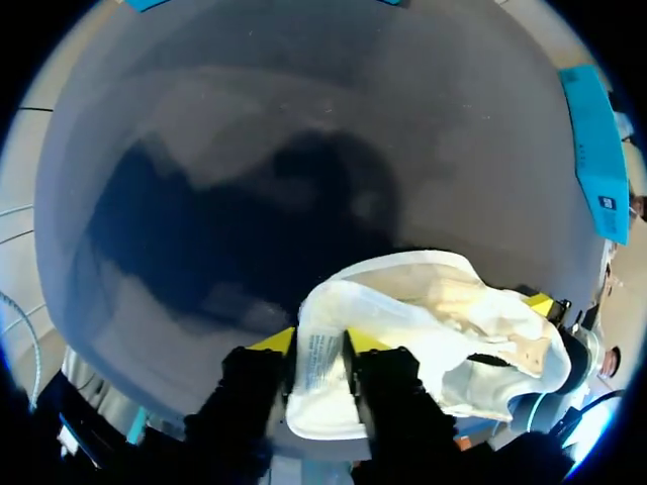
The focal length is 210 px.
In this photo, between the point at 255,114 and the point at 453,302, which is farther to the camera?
the point at 453,302

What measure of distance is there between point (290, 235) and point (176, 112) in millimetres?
140

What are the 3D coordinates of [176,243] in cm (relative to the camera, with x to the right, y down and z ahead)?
(-11.4, -0.3, 14.0)

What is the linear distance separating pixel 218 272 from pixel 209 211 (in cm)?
4.6

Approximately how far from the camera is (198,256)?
0.144 m

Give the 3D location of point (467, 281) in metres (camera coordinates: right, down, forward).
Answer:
(0.128, 0.030, 0.155)

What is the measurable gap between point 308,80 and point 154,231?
0.552ft

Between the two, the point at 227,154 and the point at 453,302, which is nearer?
the point at 227,154

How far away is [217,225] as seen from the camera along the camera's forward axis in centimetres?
14.0

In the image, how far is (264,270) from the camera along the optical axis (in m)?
0.149

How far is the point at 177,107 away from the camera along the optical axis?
0.374 ft

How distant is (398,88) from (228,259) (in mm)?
184

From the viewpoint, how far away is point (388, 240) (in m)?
0.150

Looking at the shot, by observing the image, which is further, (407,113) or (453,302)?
(453,302)

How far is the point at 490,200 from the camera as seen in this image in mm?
148

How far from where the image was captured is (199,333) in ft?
0.522

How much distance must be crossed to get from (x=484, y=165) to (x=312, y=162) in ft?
0.503

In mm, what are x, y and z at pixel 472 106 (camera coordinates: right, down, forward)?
(138, -129, 127)

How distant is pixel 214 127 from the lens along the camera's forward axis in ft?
0.402

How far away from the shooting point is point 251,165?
0.132 metres

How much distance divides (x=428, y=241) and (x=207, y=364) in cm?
23.1
